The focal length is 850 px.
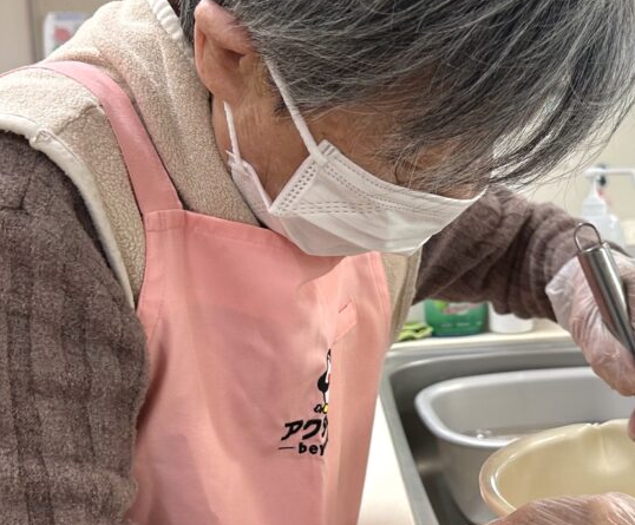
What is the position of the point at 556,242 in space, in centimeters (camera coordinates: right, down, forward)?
(25, -2, 88)

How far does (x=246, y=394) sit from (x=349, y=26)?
28 centimetres

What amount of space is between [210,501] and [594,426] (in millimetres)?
376

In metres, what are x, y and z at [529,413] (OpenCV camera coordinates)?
(0.35, 0.25, 1.41)

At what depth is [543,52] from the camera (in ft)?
1.50

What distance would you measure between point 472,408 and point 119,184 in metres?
0.97

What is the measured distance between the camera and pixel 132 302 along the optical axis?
55cm

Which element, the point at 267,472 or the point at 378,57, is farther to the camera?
the point at 267,472

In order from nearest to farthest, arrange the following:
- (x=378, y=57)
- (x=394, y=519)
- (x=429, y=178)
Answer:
1. (x=378, y=57)
2. (x=429, y=178)
3. (x=394, y=519)

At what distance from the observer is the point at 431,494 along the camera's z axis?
4.02 ft

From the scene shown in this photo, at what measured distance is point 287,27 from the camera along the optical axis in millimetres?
477

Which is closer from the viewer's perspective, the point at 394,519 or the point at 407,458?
the point at 394,519

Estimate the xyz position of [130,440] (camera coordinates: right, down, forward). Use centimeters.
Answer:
(-11, 11, 52)

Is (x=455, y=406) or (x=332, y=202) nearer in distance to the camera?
(x=332, y=202)

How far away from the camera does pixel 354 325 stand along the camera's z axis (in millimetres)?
746

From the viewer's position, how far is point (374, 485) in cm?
95

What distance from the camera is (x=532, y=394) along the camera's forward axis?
141 cm

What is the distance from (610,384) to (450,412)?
1.92 ft

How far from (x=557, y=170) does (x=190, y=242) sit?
25 cm

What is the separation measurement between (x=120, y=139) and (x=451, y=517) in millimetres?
834

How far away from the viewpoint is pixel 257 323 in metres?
0.61

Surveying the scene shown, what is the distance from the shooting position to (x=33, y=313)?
0.46 meters

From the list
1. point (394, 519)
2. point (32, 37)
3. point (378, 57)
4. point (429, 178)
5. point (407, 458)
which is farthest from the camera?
point (32, 37)
